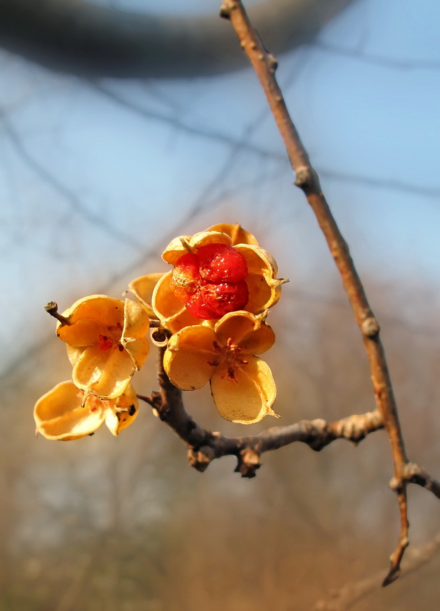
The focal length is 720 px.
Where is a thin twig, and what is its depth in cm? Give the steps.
Position in the image: (250, 445)
Edge pixels: (138, 396), (380, 428)
Size in the image = √((380 - 138)² + (428 - 396)²) = 244 px
True size ≈ 2.4 cm
Depth = focal length × true size / size in the image = 720 × 2.4 / 244 = 7.1 cm
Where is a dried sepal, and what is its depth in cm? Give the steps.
Position in the image: (226, 365)
Edge pixels: (180, 330), (276, 414)
Size in the image = √((276 - 180)² + (414 - 330)²) = 128 px
True size ≈ 1.1 cm
Depth = focal length × true size / size in the image = 720 × 1.1 / 128 = 6.2 cm
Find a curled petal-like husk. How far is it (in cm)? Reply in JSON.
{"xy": [81, 413], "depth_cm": 6.9}
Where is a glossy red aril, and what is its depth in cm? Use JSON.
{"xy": [211, 281], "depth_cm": 6.3}
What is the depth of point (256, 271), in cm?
6.6
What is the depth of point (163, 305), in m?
0.07
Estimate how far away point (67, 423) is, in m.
0.07
